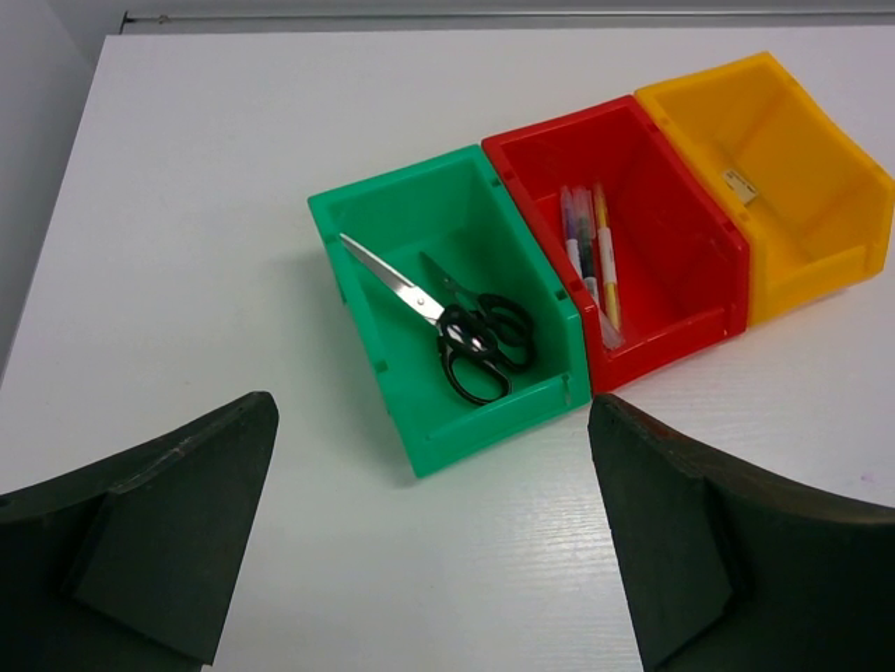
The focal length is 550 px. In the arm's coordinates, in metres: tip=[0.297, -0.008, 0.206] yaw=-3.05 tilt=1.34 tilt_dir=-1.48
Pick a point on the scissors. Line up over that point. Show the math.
Scissors: at (467, 339)
Spot straight below the gripper: (437, 515)
Offset right in the picture ≈ 0.019 m
Offset up in the picture ≈ 0.104 m
Picture right, in the arm's axes = (cos(yaw), sin(yaw)) = (cos(-3.05), sin(-3.05)) = (-0.996, -0.091)
Picture up, in the arm's axes = (-sin(yaw), cos(yaw)) = (0.091, -0.996)
Move = offset right × picture right + offset up × picture up = 0.019 × (-0.996, -0.091) + 0.104 × (0.091, -0.996) = (-0.009, -0.105) m
New position = tip + move = (0.297, -0.008) + (-0.009, -0.105) = (0.288, -0.113) m
Length of the move = √((-0.009)² + (-0.105)²) = 0.105 m
Lined up already (within 0.02 m)? 0.105 ≥ 0.02, so no
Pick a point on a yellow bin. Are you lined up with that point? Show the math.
Yellow bin: at (808, 199)
Spot straight below the gripper: (437, 515)
Offset right in the picture ≈ 0.267 m
Offset up in the picture ≈ 0.213 m
Picture right, in the arm's axes = (cos(yaw), sin(yaw)) = (cos(-3.05), sin(-3.05)) = (-0.996, -0.091)
Picture up, in the arm's axes = (-sin(yaw), cos(yaw)) = (0.091, -0.996)
Move = offset right × picture right + offset up × picture up = 0.267 × (-0.996, -0.091) + 0.213 × (0.091, -0.996) = (-0.247, -0.236) m
New position = tip + move = (0.297, -0.008) + (-0.247, -0.236) = (0.050, -0.244) m
Length of the move = √((-0.247)² + (-0.236)²) = 0.342 m
Lined up (within 0.02 m)? 0.342 ≥ 0.02, so no
